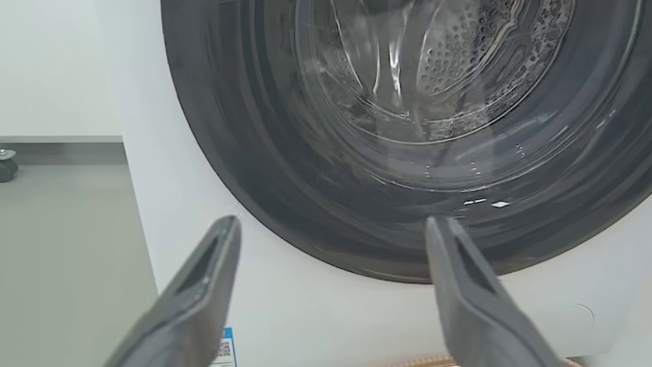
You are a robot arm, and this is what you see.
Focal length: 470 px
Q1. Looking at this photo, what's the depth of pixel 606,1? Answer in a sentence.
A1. Looking through the camera, pixel 606,1 is about 42.5 cm away.

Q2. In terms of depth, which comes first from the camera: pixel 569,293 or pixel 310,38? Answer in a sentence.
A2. Between pixel 569,293 and pixel 310,38, the lens is nearest to pixel 310,38.

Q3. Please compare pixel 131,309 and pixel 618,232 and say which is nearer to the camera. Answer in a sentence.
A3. Of pixel 131,309 and pixel 618,232, the shallower in depth is pixel 618,232.

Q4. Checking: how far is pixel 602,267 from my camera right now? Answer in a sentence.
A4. In camera coordinates, pixel 602,267 has a depth of 56.5 cm.

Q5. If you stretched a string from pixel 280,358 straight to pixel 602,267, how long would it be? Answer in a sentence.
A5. The distance separating pixel 280,358 and pixel 602,267 is roughly 42.4 cm.

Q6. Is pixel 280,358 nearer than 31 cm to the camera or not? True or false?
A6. False.

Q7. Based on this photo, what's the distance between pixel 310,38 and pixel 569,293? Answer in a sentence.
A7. Pixel 569,293 lies at a distance from pixel 310,38 of about 45.1 cm.

